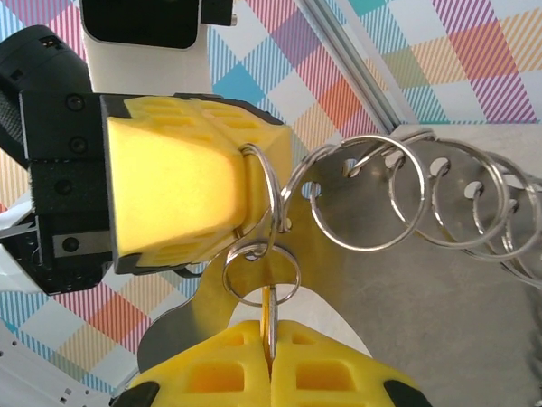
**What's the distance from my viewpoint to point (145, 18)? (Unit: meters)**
Approximately 0.129 meters.

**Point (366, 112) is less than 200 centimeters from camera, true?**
Yes.

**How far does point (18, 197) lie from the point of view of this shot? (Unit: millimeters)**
Depth: 647 millimeters.

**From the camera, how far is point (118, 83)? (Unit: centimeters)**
It's roughly 13.7 centimeters from the lens.

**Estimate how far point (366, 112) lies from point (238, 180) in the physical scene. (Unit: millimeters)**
Around 855 millimeters.

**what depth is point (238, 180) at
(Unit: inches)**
Somewhere near 2.9 inches.

